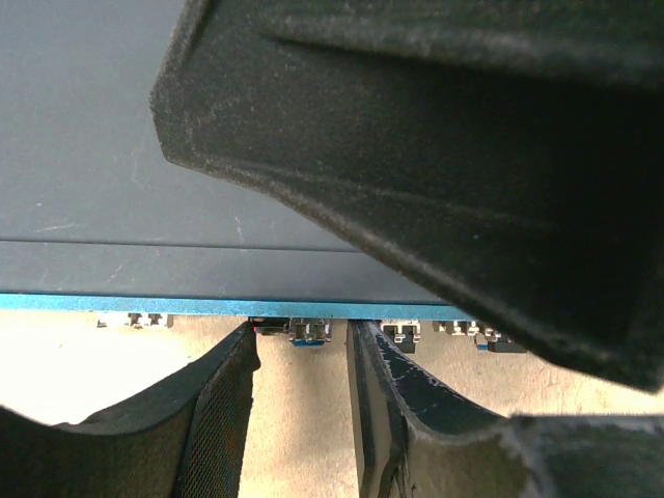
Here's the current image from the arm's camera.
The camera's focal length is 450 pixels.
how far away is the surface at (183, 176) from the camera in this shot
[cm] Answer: The depth is 14.0 cm.
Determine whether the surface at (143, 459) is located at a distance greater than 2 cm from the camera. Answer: yes
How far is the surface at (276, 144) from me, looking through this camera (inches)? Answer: Roughly 2.5 in.
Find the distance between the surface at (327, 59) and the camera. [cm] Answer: 5.2 cm, roughly.
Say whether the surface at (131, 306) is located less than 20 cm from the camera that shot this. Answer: yes
